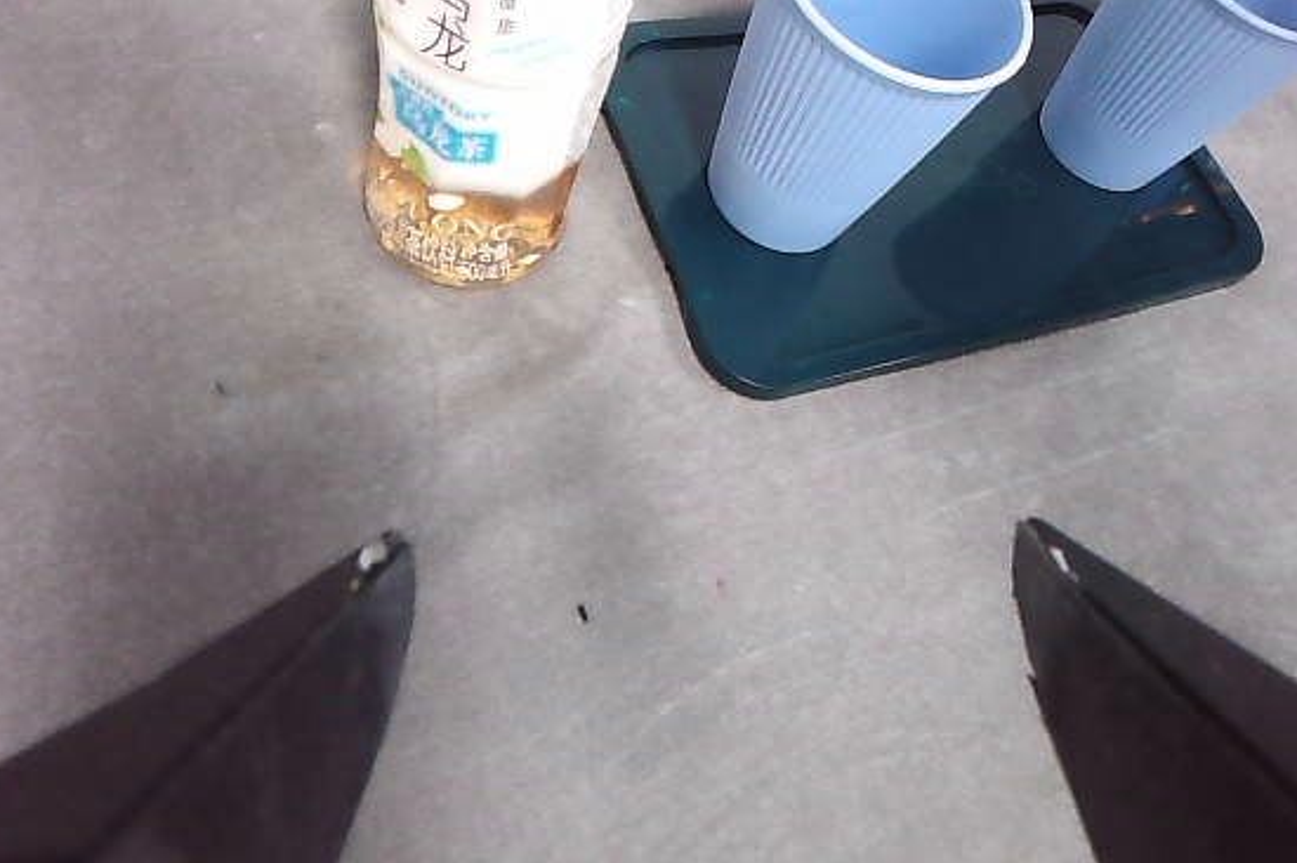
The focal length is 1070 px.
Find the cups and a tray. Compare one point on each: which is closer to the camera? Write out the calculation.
Cups: at (864, 62), depth: about 29.4 cm
Tray: at (958, 277), depth: about 40.6 cm
Comparison: 29.4 < 40.6
Closer: cups
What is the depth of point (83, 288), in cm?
31.2
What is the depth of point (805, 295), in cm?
38.0
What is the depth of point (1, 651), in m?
0.26
